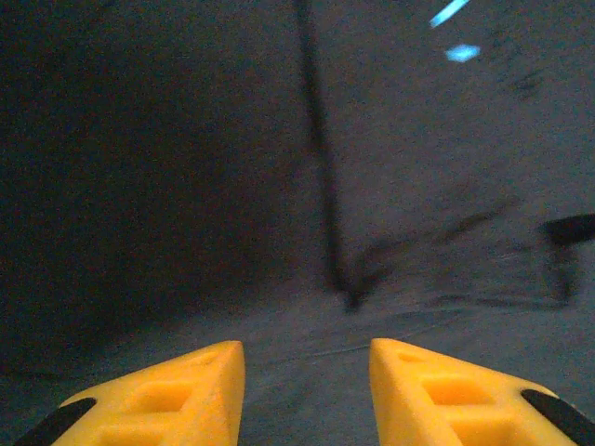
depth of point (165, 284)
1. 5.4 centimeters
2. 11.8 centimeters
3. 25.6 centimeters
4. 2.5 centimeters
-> 2
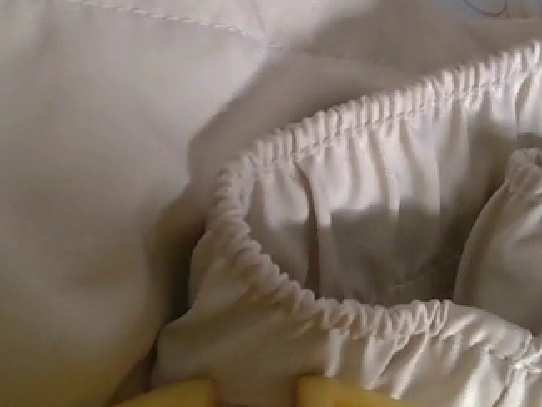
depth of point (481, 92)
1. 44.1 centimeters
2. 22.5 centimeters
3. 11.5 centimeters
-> 3
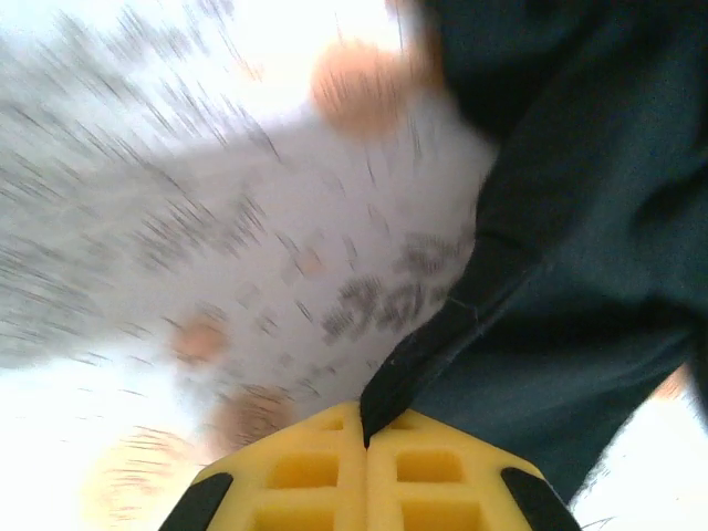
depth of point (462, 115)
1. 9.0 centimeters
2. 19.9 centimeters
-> 2
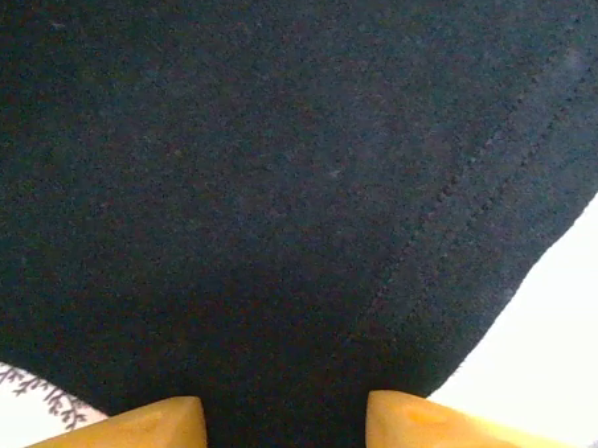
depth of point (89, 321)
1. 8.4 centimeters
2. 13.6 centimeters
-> 1
